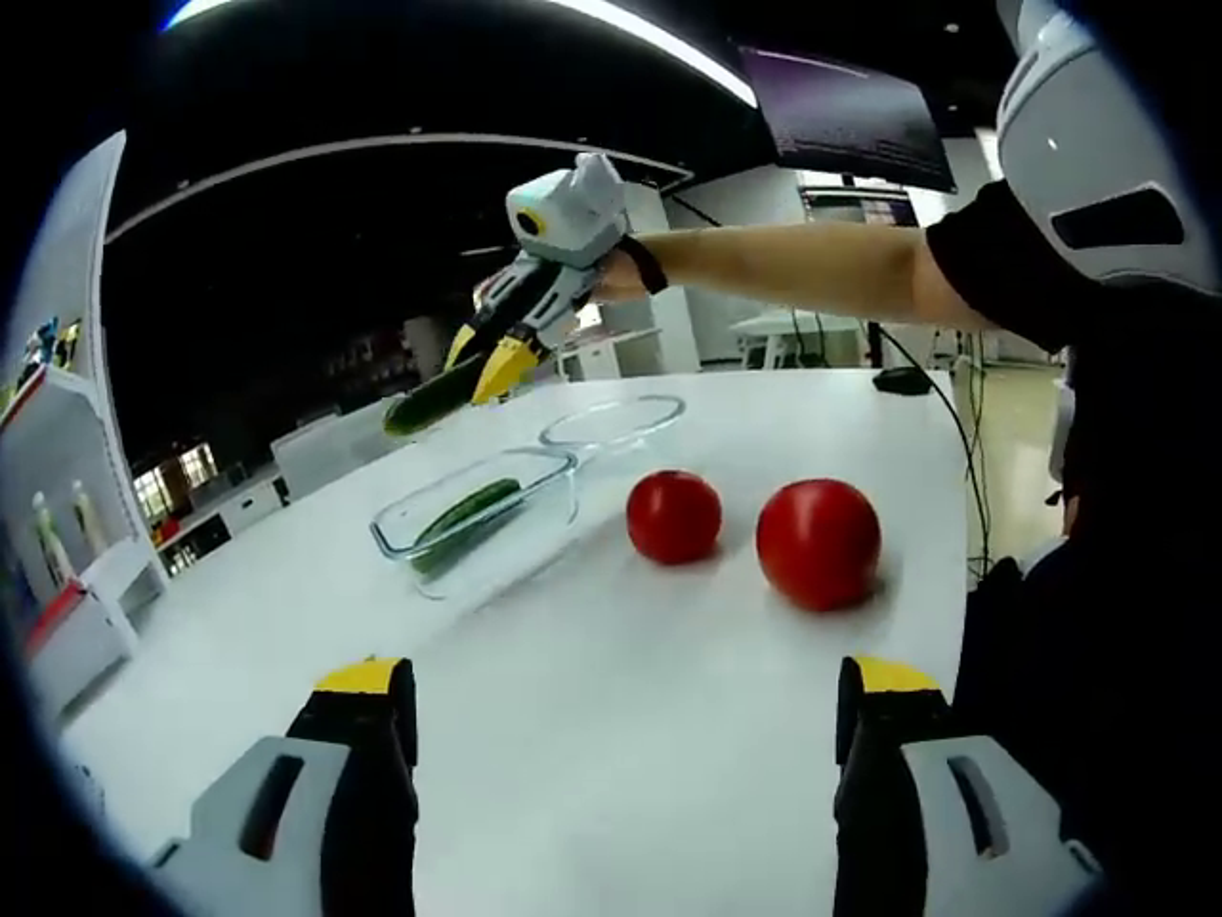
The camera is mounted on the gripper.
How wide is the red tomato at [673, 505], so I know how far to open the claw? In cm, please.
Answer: Around 6.4 cm, I'd say.
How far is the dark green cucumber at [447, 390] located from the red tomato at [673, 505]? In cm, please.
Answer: approx 18.2 cm
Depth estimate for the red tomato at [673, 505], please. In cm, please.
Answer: About 26.3 cm from the camera.
